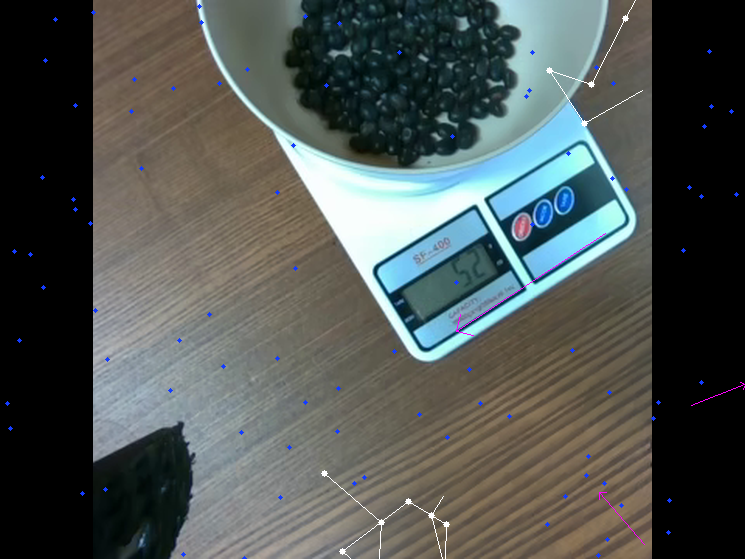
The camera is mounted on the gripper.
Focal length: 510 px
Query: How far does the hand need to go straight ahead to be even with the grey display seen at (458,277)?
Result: ~181 millimetres
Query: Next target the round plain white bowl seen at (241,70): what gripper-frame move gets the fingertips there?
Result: Left by 82 millimetres / up by 59 millimetres / forward by 157 millimetres
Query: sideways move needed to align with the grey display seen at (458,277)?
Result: Right by 13 millimetres
